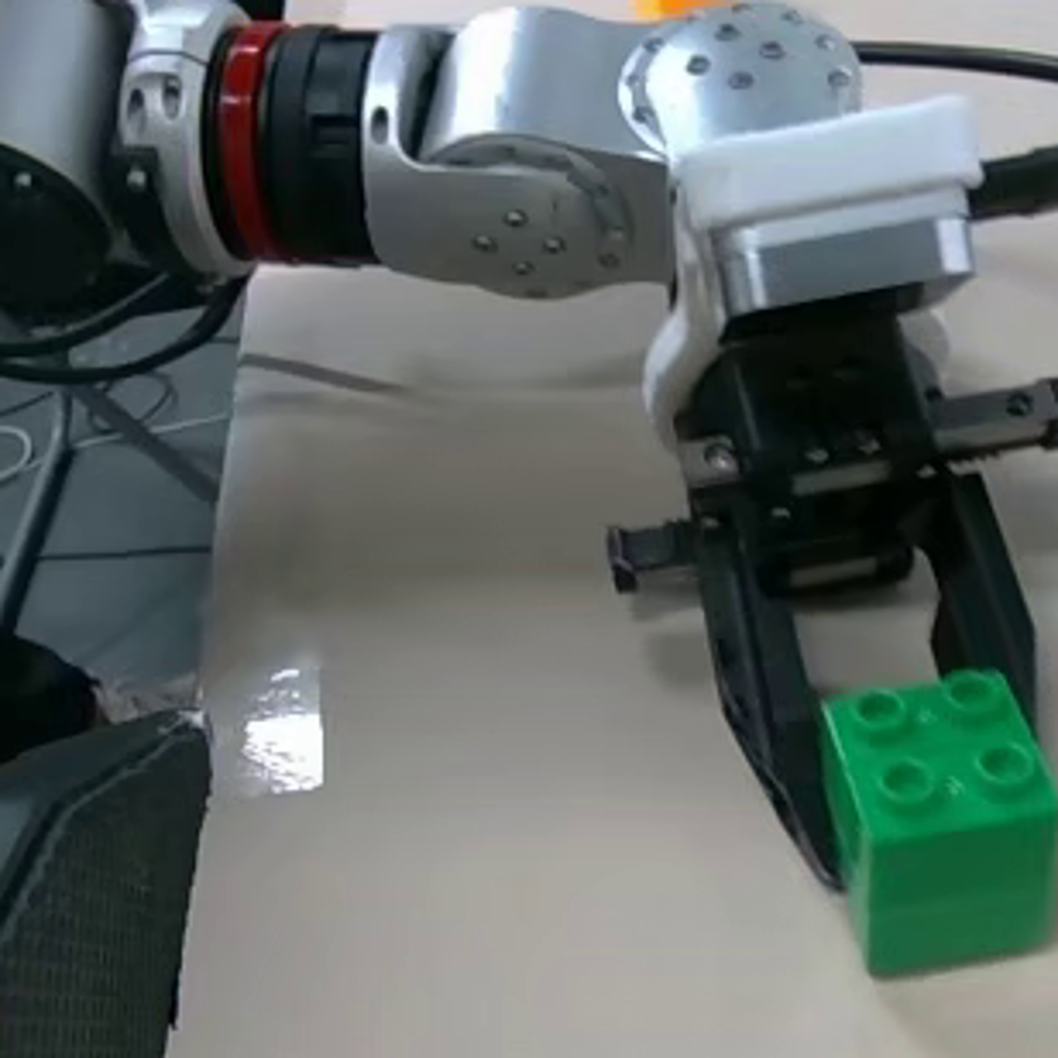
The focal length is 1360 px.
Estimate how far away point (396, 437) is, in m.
0.356
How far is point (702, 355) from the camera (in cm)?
26.2
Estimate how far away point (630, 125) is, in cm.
30.0
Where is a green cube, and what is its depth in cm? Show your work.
Location: (946, 798)
Edge pixels: (924, 690), (975, 960)
Apparent size = √((975 - 924)² + (960 - 690)²) = 275 px
Actual size ≈ 4.6 cm
Distance = focal length · actual size / apparent size = 1360 · 4.6 / 275 = 22.7 cm
